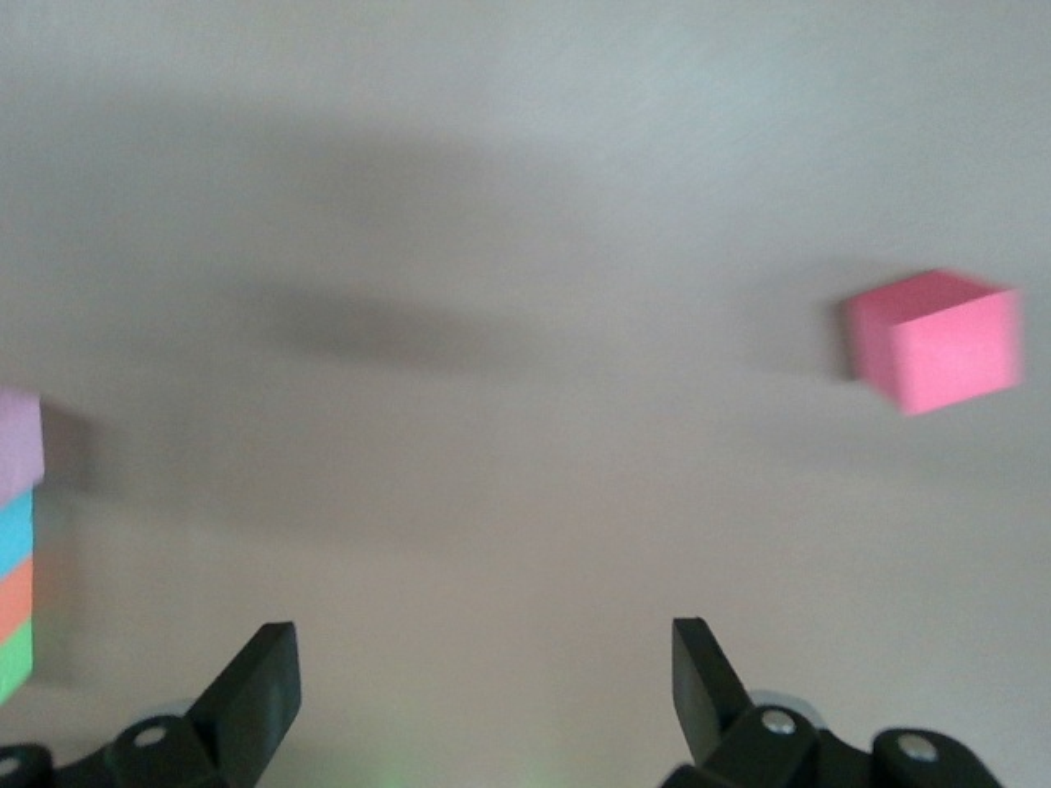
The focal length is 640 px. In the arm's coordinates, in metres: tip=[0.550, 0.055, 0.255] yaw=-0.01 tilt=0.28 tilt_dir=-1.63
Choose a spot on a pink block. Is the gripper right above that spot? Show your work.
Pink block: at (936, 337)
Where the gripper would land: (513, 331)
Error right in the image ≈ 0.233 m
Error up in the image ≈ 0.013 m
Image right, in the arm's axes = (cos(yaw), sin(yaw)) = (cos(-0.01), sin(-0.01)) = (1.000, -0.010)
Image up, in the arm's axes = (-sin(yaw), cos(yaw)) = (0.010, 1.000)
Move = error right × image right + error up × image up = 0.233 × (1.000, -0.010) + 0.013 × (0.010, 1.000) = (0.233, 0.011) m
Goal = tip + move = (0.550, 0.055) + (0.233, 0.011) = (0.783, 0.066) m
Distance to move = √(0.233² + 0.011²) = 0.233 m
Lined up (within 0.02 m)? 0.233 ≥ 0.02, so no
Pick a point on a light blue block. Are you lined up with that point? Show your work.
Light blue block: at (17, 516)
Where the gripper would land: (513, 331)
Error right in the image ≈ -0.345 m
Error up in the image ≈ -0.124 m
Image right, in the arm's axes = (cos(yaw), sin(yaw)) = (cos(-0.01), sin(-0.01)) = (1.000, -0.010)
Image up, in the arm's axes = (-sin(yaw), cos(yaw)) = (0.010, 1.000)
Move = error right × image right + error up × image up = -0.345 × (1.000, -0.010) + (-0.124) × (0.010, 1.000) = (-0.346, -0.121) m
Goal = tip + move = (0.550, 0.055) + (-0.346, -0.121) = (0.204, -0.066) m
Distance to move = √((-0.346)² + (-0.121)²) = 0.367 m
Lined up (within 0.02 m)? 0.367 ≥ 0.02, so no
